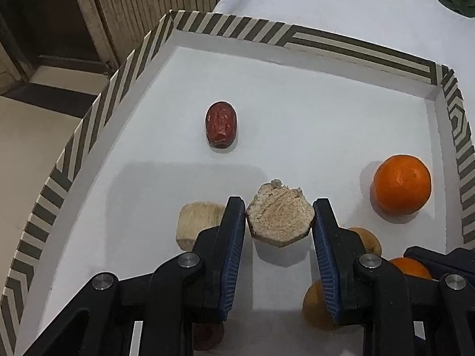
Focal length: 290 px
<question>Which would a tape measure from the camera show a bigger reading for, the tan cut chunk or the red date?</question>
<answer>the red date</answer>
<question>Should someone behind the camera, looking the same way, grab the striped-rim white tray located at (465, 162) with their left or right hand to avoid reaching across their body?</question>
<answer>right</answer>
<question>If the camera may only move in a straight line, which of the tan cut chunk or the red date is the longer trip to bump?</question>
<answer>the red date</answer>
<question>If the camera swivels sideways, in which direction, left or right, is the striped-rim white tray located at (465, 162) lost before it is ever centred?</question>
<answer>left</answer>
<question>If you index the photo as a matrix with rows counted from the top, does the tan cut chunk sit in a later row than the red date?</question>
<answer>yes</answer>
